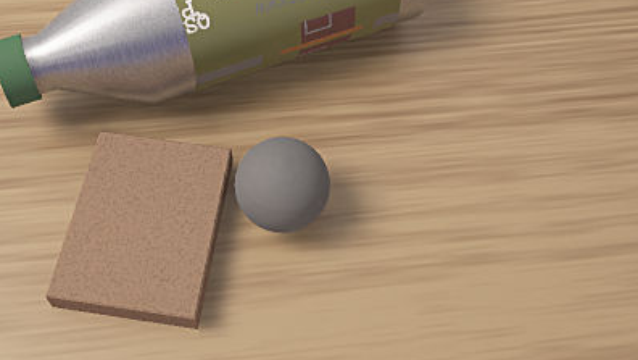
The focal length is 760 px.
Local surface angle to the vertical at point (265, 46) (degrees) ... 8
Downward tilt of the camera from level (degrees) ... 61
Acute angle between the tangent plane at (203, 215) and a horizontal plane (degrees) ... 0
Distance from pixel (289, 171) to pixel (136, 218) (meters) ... 0.07
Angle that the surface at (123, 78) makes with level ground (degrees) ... 79
